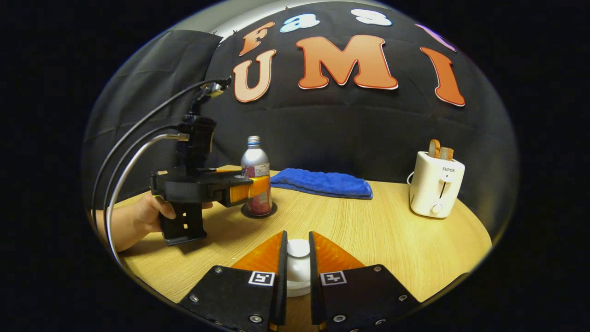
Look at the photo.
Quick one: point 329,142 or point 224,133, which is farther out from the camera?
point 224,133
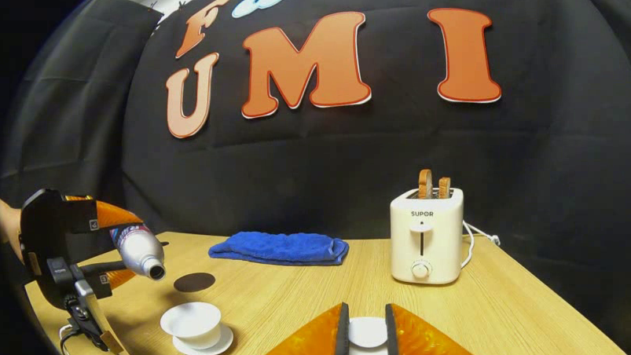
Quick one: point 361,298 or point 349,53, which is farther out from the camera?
point 349,53
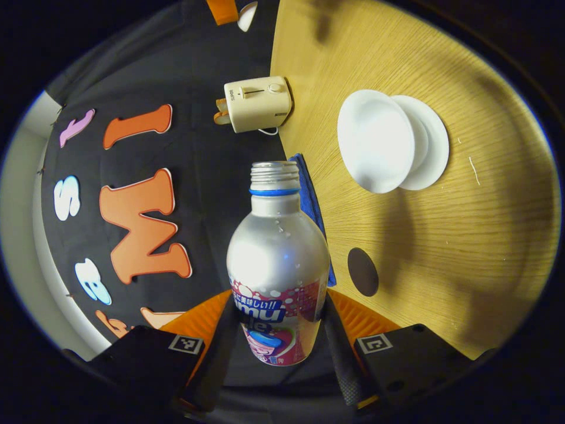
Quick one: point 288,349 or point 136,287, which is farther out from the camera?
point 136,287
